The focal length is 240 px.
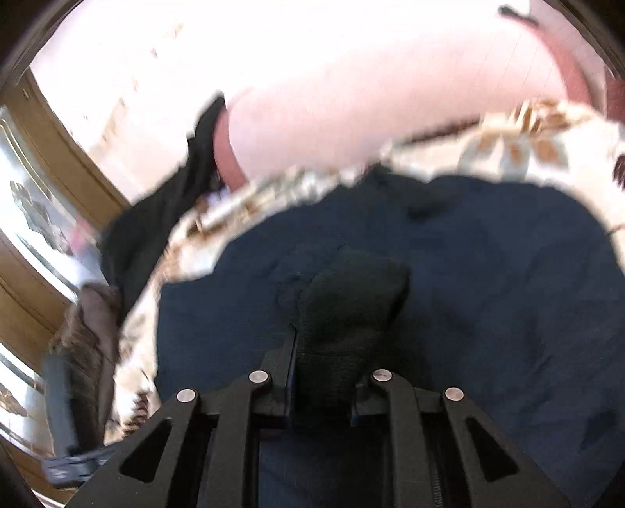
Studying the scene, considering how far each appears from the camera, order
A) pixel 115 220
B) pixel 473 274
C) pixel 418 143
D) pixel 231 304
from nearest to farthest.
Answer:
pixel 473 274 < pixel 231 304 < pixel 418 143 < pixel 115 220

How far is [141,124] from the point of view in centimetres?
62.5

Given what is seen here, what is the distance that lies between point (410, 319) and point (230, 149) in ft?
1.420

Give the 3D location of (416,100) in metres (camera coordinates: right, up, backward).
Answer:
(0.138, 0.232, -0.254)

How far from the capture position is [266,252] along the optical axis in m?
0.264

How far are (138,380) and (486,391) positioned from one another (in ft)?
1.402

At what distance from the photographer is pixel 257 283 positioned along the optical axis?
239mm

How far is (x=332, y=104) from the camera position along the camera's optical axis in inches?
11.90

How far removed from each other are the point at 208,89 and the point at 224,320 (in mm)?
699

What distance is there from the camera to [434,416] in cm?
6.3

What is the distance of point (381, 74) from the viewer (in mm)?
252

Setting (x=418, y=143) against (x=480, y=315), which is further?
(x=418, y=143)

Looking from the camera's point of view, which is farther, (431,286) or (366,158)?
(366,158)

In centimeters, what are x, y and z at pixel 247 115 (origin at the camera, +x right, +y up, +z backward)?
(-12.6, 27.7, -36.5)

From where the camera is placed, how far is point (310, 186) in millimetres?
369

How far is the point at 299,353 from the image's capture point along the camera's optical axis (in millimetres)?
97

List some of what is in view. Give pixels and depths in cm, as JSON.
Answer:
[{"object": "black garment", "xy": [156, 227], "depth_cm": 48.1}]
